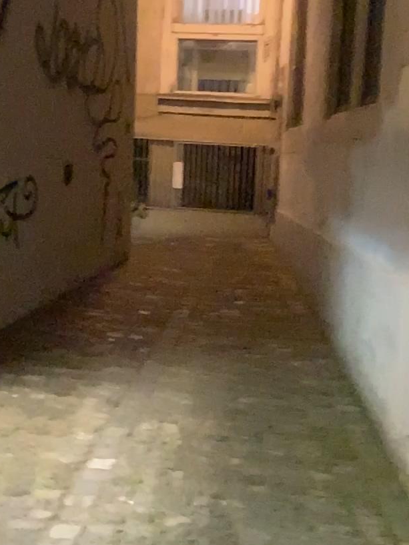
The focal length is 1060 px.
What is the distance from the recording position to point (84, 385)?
429 centimetres

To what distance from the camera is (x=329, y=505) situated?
318 cm

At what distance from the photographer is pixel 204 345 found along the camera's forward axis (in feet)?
16.4

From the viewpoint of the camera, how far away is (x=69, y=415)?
3.91 m

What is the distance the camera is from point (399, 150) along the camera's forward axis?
4.06 m

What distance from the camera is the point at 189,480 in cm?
334
